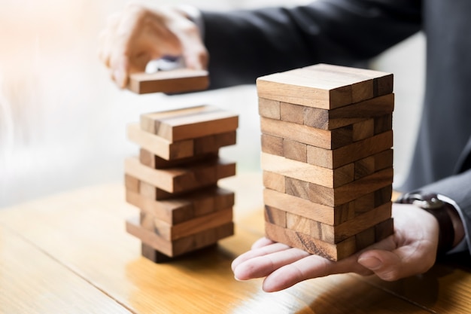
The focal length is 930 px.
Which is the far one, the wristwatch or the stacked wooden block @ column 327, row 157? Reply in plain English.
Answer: Of the wristwatch and the stacked wooden block @ column 327, row 157, the one farther from the camera is the wristwatch.
